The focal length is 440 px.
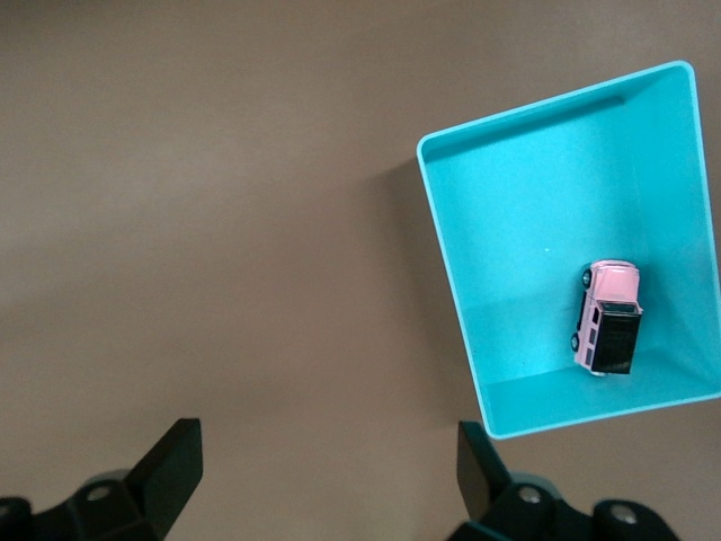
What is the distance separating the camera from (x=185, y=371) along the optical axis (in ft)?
1.904

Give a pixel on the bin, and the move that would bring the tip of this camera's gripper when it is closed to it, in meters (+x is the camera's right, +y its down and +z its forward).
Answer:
(530, 215), offset (0.198, -0.124, 0.326)

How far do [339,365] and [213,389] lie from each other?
177 millimetres

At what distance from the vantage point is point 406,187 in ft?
1.622

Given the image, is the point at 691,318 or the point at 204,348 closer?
the point at 691,318

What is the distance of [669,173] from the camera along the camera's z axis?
1.358 feet

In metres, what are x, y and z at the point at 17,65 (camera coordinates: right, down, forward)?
(-0.402, -0.240, 0.502)

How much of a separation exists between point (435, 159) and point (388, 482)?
426 mm

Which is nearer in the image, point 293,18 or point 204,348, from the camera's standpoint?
point 293,18

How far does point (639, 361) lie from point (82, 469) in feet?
2.477

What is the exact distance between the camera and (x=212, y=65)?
0.482 metres

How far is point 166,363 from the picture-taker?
580 millimetres

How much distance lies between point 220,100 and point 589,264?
45.6 cm

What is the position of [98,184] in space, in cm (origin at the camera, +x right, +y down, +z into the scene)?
(-32.3, -10.8, 52.7)

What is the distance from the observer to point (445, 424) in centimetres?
55.7

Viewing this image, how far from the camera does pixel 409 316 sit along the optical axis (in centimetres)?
53.1

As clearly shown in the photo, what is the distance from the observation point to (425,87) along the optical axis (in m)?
0.466
